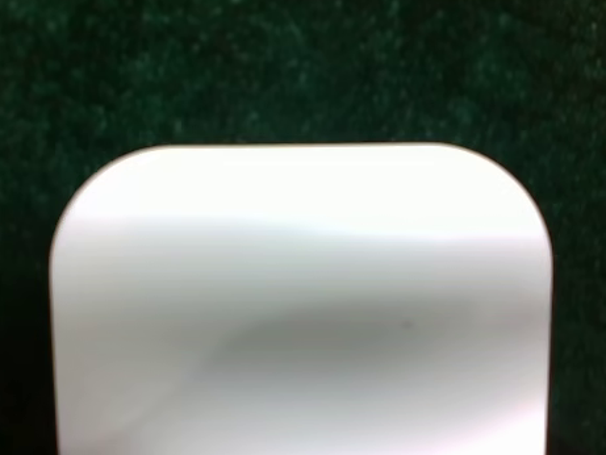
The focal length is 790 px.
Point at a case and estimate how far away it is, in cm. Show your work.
Pixel: (299, 358)
Edge pixels: (54, 368), (548, 368)
Size in pixels = 548 - 54 = 494 px
True size ~ 5.8 cm
Depth = focal length * true size / size in pixels = 790 * 5.8 / 494 = 9.3 cm
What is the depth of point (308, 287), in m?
0.091
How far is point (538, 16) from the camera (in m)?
0.109
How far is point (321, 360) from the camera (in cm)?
9.2
